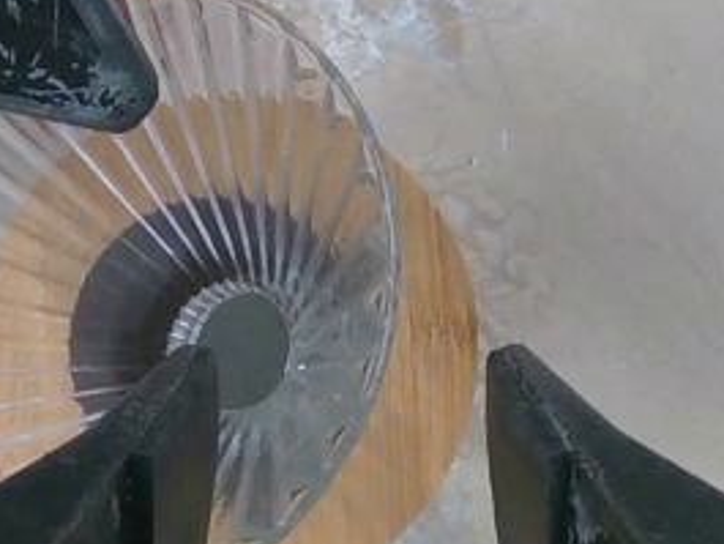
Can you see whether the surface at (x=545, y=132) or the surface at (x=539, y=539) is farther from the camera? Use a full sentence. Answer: As for the surface at (x=545, y=132) and the surface at (x=539, y=539), the farther away is the surface at (x=545, y=132).
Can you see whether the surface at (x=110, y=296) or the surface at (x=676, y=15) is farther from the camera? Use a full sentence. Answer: As for the surface at (x=110, y=296) and the surface at (x=676, y=15), the farther away is the surface at (x=676, y=15).
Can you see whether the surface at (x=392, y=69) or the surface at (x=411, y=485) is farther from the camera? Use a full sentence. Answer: As for the surface at (x=392, y=69) and the surface at (x=411, y=485), the farther away is the surface at (x=392, y=69).
